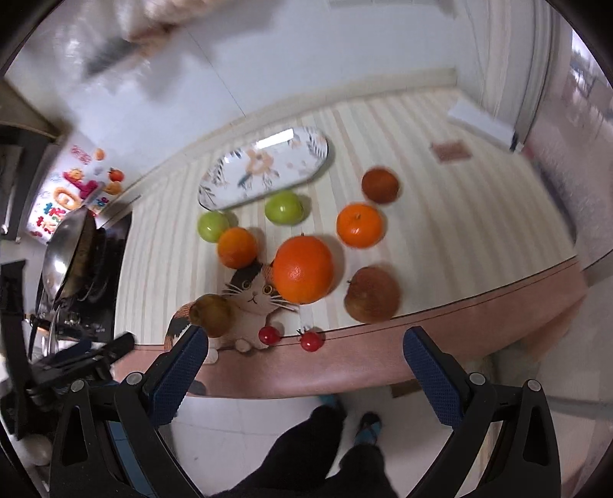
the point at (383, 231) or the point at (147, 133) nearer to camera
Answer:
Of the point at (383, 231) and the point at (147, 133), the camera is closer to the point at (383, 231).
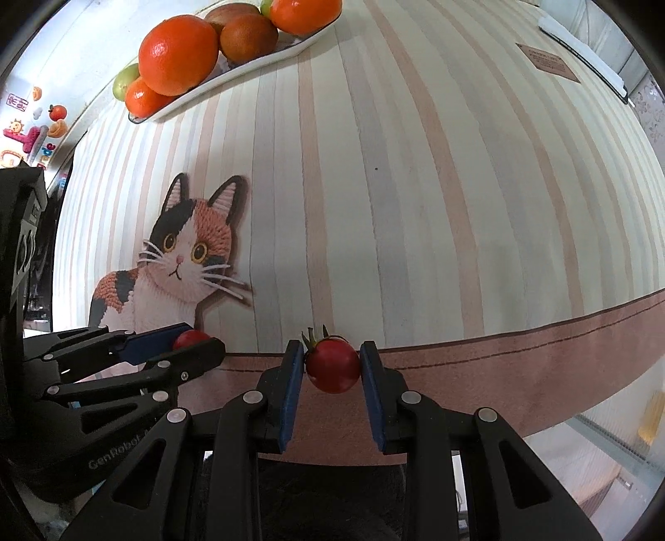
the point at (412, 399) or the point at (285, 337) nearer to camera
Answer:
Of the point at (412, 399) and the point at (285, 337), the camera is closer to the point at (412, 399).
